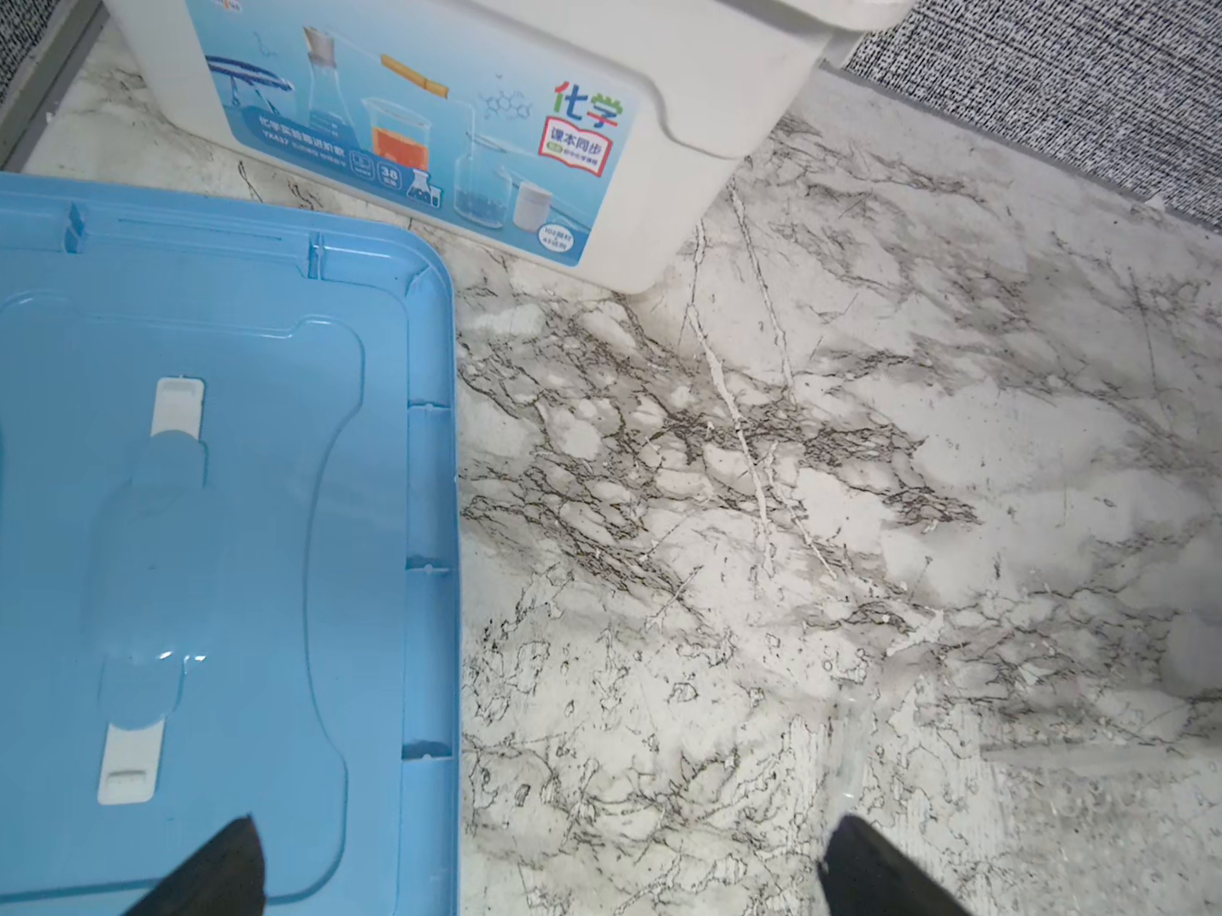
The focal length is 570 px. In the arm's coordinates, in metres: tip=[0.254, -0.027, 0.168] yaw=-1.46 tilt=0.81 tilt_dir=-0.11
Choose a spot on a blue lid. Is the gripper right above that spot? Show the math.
Blue lid: at (92, 624)
Going straight down, the gripper lands at: (450, 778)
Offset right in the picture ≈ -0.143 m
Offset up in the picture ≈ 0.055 m
Picture right, in the arm's axes = (cos(yaw), sin(yaw)) = (cos(-1.46), sin(-1.46)) = (0.111, -0.994)
Picture up, in the arm's axes = (-sin(yaw), cos(yaw)) = (0.994, 0.111)
Move = offset right × picture right + offset up × picture up = -0.143 × (0.111, -0.994) + 0.055 × (0.994, 0.111) = (0.039, 0.148) m
Target = tip + move = (0.254, -0.027) + (0.039, 0.148) = (0.293, 0.121) m
Distance to move = √(0.039² + 0.148²) = 0.153 m
Lined up (within 0.02 m)? 0.153 ≥ 0.02, so no
